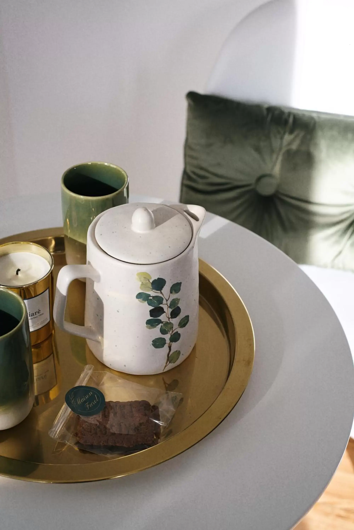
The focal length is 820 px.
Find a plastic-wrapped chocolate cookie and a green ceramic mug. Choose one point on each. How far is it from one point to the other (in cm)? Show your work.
Plastic-wrapped chocolate cookie: at (120, 426), depth: about 77.3 cm
Green ceramic mug: at (88, 201), depth: about 85.6 cm
Gap across the image: about 22.4 cm
Depth gap = 85.6 - 77.3 = 8.3 cm
Straight-line distance = sqrt(gap across the image^2 + depth gap^2) = sqrt(22.4^2 + 8.3^2) = 23.9 cm
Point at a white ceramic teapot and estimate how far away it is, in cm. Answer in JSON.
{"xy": [138, 287], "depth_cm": 75.8}
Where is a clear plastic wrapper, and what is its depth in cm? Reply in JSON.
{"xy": [116, 414], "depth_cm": 78.1}
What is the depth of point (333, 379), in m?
0.849
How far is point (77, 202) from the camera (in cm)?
86.0
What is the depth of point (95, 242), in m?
0.771
